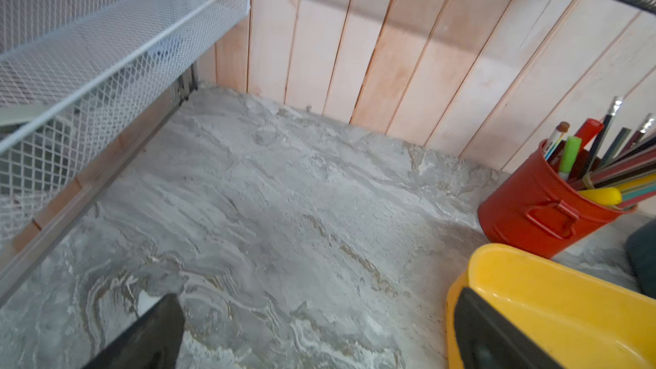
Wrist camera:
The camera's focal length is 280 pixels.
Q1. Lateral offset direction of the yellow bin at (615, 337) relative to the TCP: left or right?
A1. My answer: right.

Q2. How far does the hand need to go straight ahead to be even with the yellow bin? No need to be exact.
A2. About 11 cm, forward only.

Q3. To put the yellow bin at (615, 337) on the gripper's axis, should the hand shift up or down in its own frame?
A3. The gripper should go down.

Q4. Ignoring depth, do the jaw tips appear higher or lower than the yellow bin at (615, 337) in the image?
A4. In the image, the jaw tips appear higher than the yellow bin at (615, 337).

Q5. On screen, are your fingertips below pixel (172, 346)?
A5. No.

